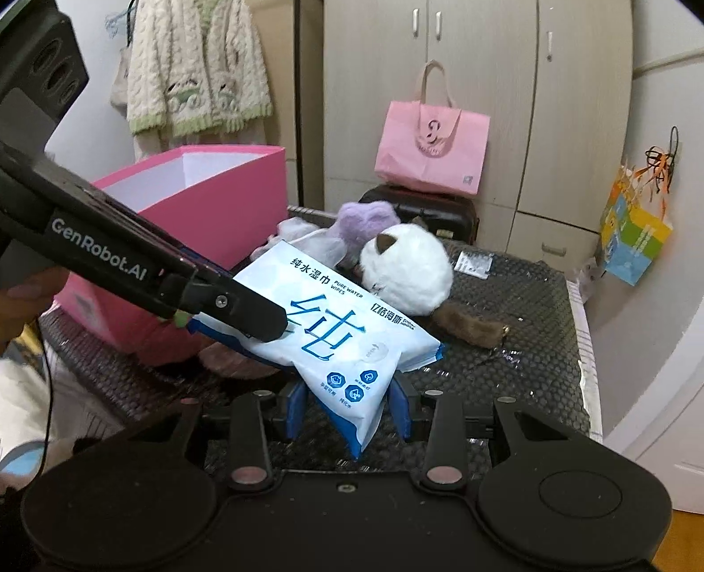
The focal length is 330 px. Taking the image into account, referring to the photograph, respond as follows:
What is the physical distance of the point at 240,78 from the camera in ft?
3.278

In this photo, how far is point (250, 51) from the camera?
0.949 m

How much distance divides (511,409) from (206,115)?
3.829ft

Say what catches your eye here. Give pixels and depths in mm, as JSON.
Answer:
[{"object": "small packet", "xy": [473, 264], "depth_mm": 370}]

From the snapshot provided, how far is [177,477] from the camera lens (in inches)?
1.89

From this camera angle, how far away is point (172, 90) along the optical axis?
80.7 cm

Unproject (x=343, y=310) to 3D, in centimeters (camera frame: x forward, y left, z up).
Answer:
(15.9, 0.4, -1.2)

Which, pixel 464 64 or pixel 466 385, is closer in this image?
pixel 466 385

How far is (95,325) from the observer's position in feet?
0.747

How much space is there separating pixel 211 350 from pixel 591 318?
113.2cm

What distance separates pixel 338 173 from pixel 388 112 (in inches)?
12.11

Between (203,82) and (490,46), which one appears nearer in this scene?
(490,46)

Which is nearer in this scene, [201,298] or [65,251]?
[65,251]

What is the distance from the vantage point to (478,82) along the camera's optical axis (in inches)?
32.55

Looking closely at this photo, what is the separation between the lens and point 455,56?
0.803m

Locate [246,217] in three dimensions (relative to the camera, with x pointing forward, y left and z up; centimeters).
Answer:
(35.5, 11.7, 7.8)

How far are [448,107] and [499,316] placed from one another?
80.8 centimetres

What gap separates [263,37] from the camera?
1.004m
